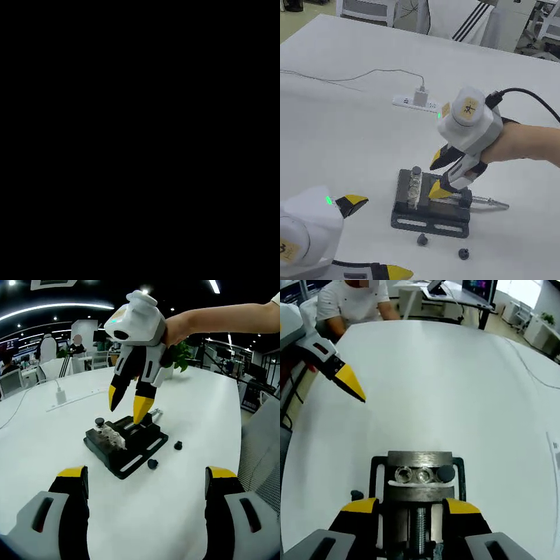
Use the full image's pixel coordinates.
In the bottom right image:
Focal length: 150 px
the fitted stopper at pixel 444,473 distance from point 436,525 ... 71 millimeters
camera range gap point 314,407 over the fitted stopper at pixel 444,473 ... 100 millimeters
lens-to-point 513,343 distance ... 479 millimeters
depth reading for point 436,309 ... 2608 millimeters
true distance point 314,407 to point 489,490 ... 355 millimeters
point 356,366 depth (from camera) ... 305 millimeters
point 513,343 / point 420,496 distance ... 679 millimeters
